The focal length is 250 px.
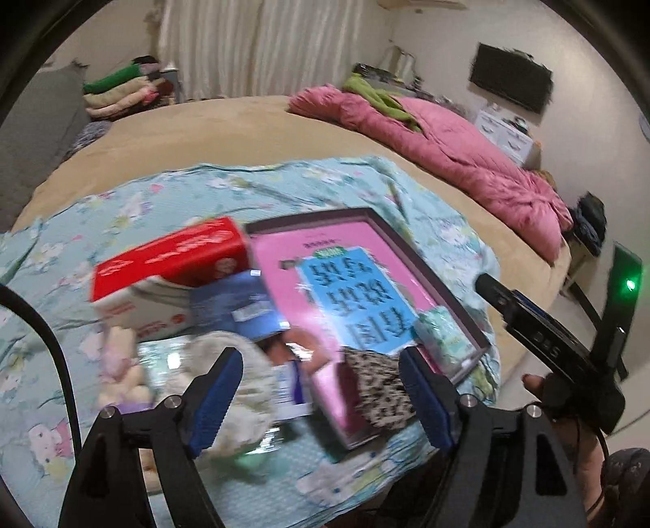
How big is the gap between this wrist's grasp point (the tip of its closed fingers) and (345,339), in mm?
147

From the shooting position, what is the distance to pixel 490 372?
0.268m

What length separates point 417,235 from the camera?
43.4cm

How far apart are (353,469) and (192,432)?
0.616 ft

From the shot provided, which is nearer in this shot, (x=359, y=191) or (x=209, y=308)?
(x=209, y=308)

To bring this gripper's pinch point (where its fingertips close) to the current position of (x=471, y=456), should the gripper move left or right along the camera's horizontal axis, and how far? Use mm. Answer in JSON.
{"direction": "right", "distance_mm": 41}

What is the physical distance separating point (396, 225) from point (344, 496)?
0.412 metres

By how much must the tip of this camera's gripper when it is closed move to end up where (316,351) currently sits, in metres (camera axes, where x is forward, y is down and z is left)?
(0.066, 0.019, 0.005)

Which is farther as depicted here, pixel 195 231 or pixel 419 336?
pixel 419 336

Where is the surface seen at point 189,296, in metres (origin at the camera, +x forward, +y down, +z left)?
(0.207, 0.012, 0.123)

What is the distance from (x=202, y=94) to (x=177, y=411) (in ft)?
9.533

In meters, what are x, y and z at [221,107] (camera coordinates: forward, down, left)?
(1.022, -0.963, 0.548)

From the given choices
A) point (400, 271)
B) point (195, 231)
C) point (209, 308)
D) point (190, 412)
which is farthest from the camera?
point (400, 271)

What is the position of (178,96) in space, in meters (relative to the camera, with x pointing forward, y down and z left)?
(1.669, -1.901, 1.465)

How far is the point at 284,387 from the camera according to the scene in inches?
7.17

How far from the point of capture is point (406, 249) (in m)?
0.370

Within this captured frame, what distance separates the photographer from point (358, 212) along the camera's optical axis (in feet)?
1.373

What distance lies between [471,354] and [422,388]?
0.225 meters

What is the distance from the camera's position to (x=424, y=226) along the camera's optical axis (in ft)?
1.497

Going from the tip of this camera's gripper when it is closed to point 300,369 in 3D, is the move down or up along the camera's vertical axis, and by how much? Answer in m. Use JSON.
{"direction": "down", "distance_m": 0.033}

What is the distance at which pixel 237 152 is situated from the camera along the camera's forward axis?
58.3 centimetres

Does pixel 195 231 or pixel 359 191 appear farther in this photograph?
pixel 359 191

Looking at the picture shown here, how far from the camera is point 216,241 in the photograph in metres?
0.230

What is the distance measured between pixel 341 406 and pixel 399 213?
354mm

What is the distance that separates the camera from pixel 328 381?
0.778 ft

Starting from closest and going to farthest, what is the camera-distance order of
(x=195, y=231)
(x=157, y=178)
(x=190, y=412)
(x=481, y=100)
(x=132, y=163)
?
(x=190, y=412), (x=195, y=231), (x=157, y=178), (x=132, y=163), (x=481, y=100)

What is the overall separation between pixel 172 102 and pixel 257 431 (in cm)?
239.6
